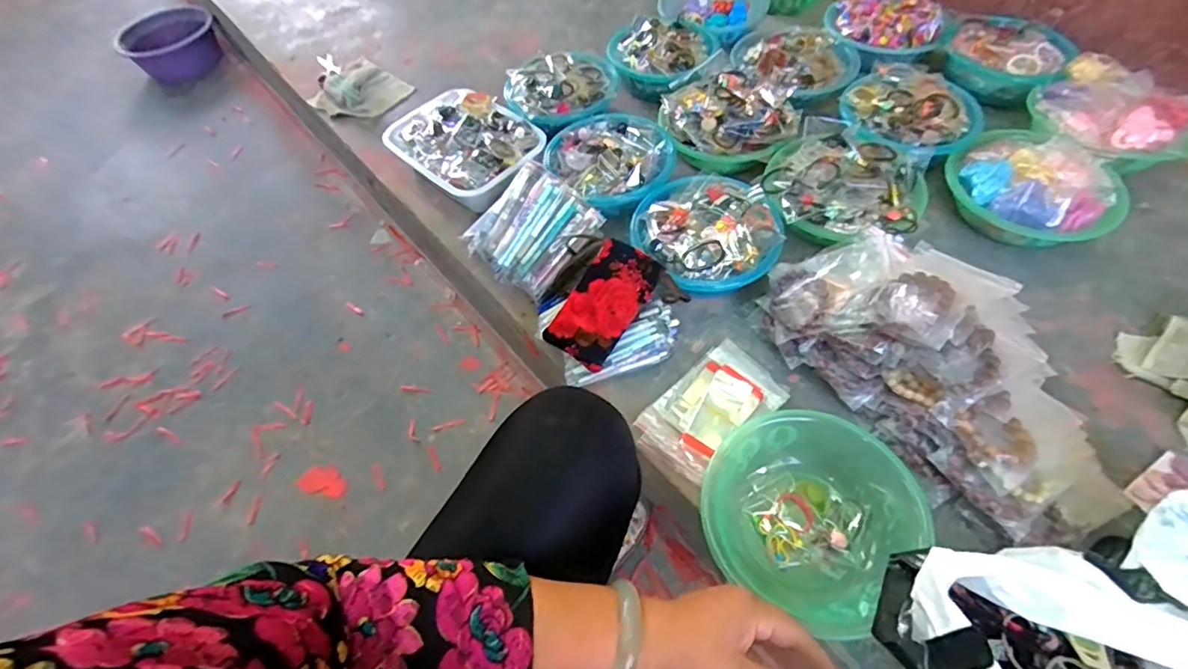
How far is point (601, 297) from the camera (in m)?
0.72
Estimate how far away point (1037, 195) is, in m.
0.78
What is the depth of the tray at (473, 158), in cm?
100.2
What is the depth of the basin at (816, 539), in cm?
61.7
